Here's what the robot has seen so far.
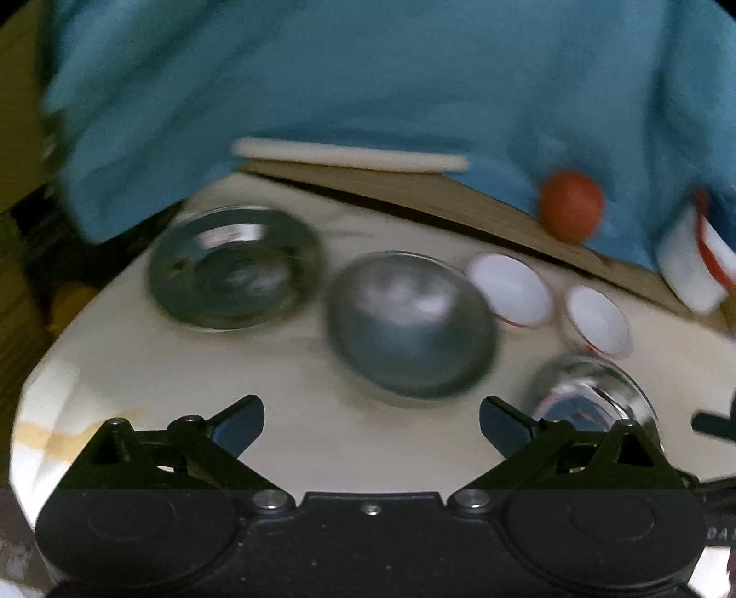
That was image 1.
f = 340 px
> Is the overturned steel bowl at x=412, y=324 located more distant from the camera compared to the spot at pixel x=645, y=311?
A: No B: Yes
A
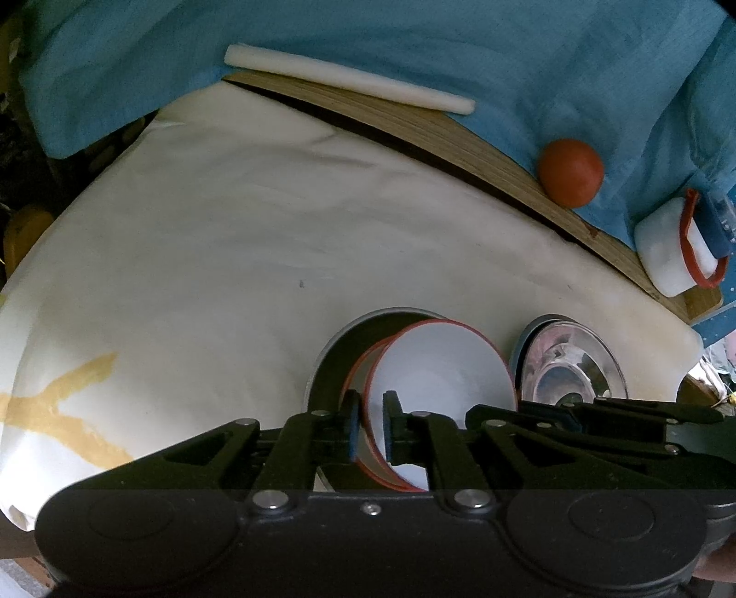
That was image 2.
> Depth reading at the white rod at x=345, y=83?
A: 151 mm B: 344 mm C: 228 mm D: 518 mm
C
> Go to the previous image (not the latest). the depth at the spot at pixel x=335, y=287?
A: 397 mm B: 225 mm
B
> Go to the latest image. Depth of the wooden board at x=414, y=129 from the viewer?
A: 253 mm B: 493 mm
A
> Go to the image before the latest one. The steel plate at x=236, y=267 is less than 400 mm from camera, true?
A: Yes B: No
A
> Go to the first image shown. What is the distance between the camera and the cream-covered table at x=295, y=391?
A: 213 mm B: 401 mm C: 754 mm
A
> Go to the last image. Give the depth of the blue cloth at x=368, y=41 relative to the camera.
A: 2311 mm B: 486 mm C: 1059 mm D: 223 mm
D
